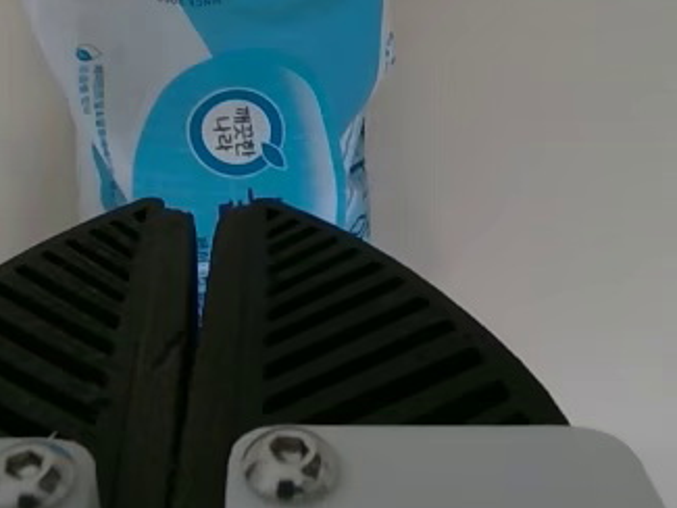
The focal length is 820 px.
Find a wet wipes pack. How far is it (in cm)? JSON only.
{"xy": [221, 63], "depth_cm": 16.9}
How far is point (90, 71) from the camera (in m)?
0.17
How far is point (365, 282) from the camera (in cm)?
9.8
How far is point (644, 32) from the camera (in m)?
0.23
